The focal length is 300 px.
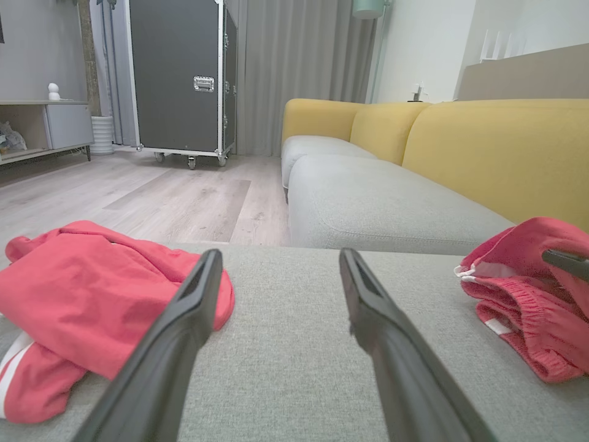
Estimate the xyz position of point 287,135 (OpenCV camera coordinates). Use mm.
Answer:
(-66, -800, 2845)

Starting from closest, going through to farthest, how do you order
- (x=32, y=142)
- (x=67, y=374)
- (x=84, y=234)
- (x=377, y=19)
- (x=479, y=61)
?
(x=67, y=374), (x=84, y=234), (x=479, y=61), (x=32, y=142), (x=377, y=19)

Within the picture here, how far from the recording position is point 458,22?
1.80 metres

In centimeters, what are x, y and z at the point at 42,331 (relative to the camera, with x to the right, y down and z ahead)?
(-17.1, 7.5, 18.8)

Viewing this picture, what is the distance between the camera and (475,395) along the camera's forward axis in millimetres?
221

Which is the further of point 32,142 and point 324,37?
point 324,37

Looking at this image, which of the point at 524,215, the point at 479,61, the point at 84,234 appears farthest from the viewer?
the point at 479,61

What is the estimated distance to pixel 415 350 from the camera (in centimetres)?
6.6

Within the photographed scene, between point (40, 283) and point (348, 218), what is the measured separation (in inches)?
23.09

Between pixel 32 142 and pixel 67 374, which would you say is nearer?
pixel 67 374

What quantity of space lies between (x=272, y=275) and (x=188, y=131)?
240.3 cm

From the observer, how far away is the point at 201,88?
2.36 m

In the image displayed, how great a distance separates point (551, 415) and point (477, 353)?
0.06 m

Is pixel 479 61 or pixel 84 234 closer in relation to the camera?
pixel 84 234

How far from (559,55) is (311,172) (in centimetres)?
101.9

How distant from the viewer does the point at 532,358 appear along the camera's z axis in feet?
0.79

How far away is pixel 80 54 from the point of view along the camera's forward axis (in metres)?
2.79

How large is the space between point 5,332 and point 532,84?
173.3cm

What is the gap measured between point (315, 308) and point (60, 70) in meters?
3.37

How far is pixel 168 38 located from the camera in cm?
222.9

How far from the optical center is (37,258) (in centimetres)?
22.7

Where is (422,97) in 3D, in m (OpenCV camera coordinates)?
(0.899, -0.865, 2.177)

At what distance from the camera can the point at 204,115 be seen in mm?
2434
